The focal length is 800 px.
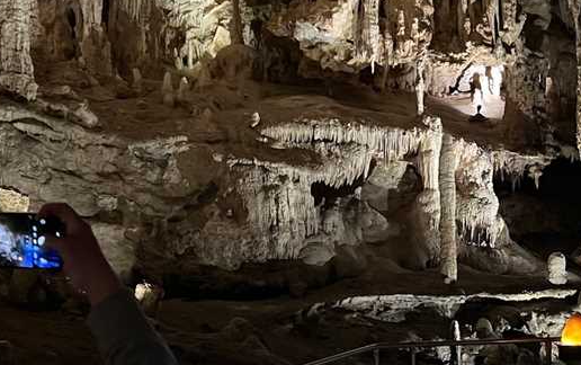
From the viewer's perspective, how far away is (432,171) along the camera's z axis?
1712cm

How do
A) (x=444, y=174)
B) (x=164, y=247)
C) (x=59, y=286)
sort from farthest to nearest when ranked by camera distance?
(x=444, y=174), (x=164, y=247), (x=59, y=286)

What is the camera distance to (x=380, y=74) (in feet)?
68.1

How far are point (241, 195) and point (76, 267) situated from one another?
1351 cm

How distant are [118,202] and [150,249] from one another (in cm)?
103

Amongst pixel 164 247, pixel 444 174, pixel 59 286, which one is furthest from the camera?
pixel 444 174

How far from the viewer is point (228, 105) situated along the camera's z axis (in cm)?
1662

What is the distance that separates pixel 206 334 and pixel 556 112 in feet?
46.9

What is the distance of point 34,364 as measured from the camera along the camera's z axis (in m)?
7.83

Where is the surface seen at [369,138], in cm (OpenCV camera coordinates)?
(160, -90, 1640)

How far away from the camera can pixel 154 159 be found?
14587 mm

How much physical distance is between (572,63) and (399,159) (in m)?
7.88

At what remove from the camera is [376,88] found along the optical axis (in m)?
20.6

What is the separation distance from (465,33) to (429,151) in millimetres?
3367

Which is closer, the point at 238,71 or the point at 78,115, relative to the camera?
the point at 78,115

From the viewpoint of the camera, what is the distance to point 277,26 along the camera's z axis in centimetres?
1910

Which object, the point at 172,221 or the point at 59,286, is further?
the point at 172,221

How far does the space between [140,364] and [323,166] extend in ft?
48.3

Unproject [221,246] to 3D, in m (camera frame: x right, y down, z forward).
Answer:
(-1.26, 1.16, 14.43)

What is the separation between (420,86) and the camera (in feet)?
61.1

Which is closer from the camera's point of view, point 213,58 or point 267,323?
point 267,323

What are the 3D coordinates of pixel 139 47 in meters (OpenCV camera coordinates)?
(-3.60, -3.20, 18.85)

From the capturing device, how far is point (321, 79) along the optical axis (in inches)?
826
